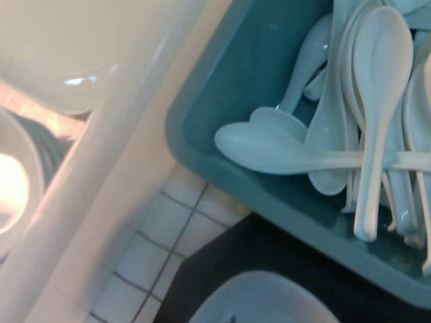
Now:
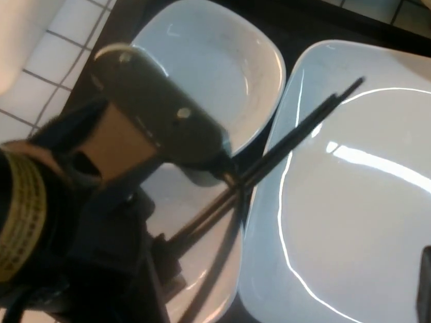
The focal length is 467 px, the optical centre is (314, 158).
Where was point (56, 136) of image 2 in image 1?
moved
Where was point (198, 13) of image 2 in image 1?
[264, 288]
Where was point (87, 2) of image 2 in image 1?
[153, 245]
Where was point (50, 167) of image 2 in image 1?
moved
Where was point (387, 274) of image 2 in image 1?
out of view
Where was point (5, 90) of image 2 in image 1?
out of view
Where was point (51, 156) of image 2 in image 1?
moved
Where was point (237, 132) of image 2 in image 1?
out of view
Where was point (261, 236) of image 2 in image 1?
out of view
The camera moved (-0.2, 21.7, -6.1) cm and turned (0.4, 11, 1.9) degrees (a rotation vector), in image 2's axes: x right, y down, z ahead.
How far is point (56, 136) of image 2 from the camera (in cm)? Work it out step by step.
Match in image 1: it moved, so can't triangulate
Depth ~ 20.8 cm
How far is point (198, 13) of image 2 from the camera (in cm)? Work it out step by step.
Match in image 1: (264, 288)
Lens distortion: small
With the camera's turn undone = (264, 288) rotated by (-0.4, -11, -1.9) degrees = (175, 300)
Disparity in y = 300 - 13 = 287 px
Pixels from centre = 300 - 158 = 142 px
Depth = (focal length * move down - pixels from centre * move ahead) / disparity = (467 * 21.7 - 142 * (-6.1)) / 287 = (10133.9 - (-866.2)) / 287 = 11000.1 / 287 = 38.3 cm
